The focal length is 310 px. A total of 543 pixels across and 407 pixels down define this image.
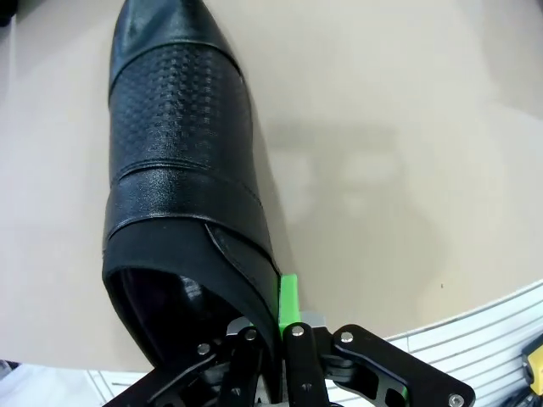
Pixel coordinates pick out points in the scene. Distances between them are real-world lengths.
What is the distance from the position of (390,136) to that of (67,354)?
0.344m

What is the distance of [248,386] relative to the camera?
0.267 ft

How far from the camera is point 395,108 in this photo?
175 mm

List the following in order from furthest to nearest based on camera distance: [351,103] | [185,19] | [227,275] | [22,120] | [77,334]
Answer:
[77,334] > [22,120] > [351,103] > [185,19] > [227,275]

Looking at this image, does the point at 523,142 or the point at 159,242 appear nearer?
the point at 159,242

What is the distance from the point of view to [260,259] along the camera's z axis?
11.9 centimetres

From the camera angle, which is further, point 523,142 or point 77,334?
point 77,334

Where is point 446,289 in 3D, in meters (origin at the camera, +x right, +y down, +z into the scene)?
(0.124, 0.058, 0.191)

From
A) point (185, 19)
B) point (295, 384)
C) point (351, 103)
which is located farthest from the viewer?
point (351, 103)

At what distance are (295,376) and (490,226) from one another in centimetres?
18.1

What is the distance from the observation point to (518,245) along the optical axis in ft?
0.590

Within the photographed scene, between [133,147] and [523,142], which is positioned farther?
[523,142]

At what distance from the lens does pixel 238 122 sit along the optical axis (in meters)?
0.141

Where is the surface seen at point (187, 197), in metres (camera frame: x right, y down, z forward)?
(-0.031, -0.004, 0.108)

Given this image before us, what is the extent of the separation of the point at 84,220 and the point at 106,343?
0.112 metres

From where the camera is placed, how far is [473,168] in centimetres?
17.5

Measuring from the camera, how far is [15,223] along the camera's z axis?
0.219 meters

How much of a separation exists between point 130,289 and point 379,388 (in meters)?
0.106

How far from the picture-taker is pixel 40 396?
2.708 feet

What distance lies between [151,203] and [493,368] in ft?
1.682

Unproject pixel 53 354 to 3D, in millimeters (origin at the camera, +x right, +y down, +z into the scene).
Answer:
(-232, 155, 241)

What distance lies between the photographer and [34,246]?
21.9 cm

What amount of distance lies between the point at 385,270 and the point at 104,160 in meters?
0.211
